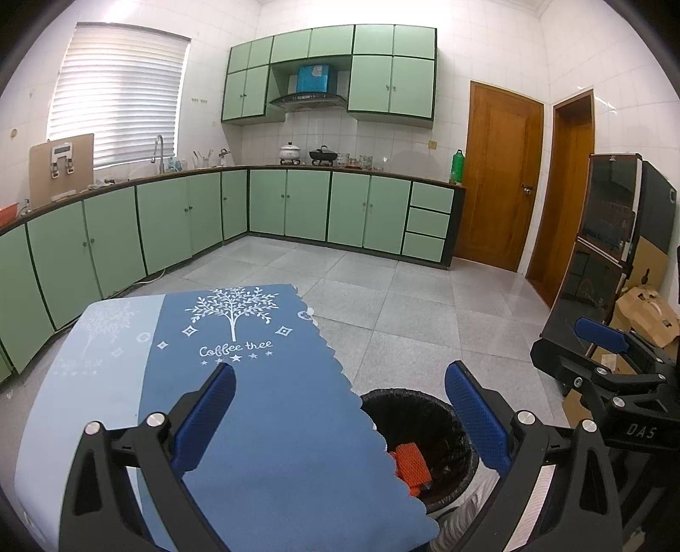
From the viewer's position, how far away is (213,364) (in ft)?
1.224

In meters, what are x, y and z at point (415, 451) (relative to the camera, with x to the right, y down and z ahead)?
(0.206, 0.439, 0.580)

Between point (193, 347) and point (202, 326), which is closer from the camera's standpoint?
point (193, 347)

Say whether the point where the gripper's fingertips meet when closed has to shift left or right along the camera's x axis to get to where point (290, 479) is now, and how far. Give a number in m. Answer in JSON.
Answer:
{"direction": "left", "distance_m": 0.055}

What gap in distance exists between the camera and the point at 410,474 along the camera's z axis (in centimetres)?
52.3

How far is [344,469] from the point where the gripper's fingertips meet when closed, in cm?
21.6

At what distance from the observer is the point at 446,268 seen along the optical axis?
7.279ft

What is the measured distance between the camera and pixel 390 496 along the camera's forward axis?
22.4 cm

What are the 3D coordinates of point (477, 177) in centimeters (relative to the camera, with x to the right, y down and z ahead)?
(143.0, -114.6, 223.9)

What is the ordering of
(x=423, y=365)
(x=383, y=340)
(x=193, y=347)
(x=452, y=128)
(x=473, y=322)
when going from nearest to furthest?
(x=193, y=347)
(x=423, y=365)
(x=383, y=340)
(x=473, y=322)
(x=452, y=128)

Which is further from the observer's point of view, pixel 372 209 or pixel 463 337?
pixel 372 209

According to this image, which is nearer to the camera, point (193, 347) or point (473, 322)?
point (193, 347)

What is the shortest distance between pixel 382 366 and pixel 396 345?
0.583ft

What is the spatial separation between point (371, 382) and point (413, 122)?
2293mm

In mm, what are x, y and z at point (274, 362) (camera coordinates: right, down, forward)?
(-105, 120, 399)

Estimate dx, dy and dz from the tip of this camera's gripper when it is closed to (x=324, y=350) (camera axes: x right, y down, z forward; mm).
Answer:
(-26, 73, 308)

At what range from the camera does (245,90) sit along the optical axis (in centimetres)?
210.0

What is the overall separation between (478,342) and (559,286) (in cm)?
145.1

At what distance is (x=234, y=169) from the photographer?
2.206 metres

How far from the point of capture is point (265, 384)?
1.168ft

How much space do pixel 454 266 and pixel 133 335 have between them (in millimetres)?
2509

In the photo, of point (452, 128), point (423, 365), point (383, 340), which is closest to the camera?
point (423, 365)

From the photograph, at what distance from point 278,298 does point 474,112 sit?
9.040ft

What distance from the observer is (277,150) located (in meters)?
2.727

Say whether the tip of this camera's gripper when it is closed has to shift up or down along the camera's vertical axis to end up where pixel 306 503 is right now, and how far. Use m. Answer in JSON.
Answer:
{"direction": "down", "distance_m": 0.197}

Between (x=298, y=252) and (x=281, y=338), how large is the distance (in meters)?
1.926

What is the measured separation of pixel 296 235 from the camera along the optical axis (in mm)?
2554
